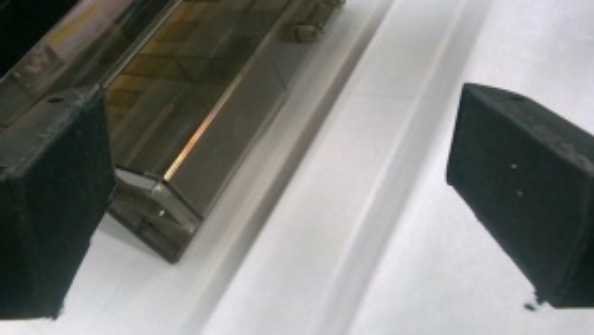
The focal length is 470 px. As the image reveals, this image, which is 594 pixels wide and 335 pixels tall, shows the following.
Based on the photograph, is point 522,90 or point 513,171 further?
point 522,90

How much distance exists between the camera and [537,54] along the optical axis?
0.258m

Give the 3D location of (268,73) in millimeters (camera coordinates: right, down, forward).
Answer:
(-13, -41, 200)

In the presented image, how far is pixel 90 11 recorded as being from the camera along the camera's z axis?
33.1cm

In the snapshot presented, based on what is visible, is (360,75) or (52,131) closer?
(52,131)

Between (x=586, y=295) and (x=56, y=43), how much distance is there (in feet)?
1.112

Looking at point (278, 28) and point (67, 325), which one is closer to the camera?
point (278, 28)

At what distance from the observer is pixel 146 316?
252mm

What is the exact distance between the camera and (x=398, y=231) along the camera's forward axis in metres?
0.225

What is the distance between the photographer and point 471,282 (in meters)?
0.198

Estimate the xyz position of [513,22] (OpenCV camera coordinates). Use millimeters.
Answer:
(128, -86, 280)

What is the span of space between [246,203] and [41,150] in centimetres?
20.4

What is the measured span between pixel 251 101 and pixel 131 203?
0.086 meters

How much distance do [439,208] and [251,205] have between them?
4.12 inches

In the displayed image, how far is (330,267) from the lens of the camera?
0.748 ft

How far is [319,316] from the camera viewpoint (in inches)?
8.45

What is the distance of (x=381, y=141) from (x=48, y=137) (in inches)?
8.20

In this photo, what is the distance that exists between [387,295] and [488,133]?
0.420 ft

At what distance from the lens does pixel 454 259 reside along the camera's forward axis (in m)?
0.207

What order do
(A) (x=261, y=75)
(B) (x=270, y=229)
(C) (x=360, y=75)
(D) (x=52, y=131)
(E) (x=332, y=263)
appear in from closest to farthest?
(D) (x=52, y=131) → (A) (x=261, y=75) → (E) (x=332, y=263) → (B) (x=270, y=229) → (C) (x=360, y=75)

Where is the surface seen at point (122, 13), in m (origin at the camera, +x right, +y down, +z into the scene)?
(-0.134, -0.118, 0.341)

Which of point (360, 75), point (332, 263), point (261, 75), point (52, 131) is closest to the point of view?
point (52, 131)

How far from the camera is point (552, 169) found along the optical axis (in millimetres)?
81
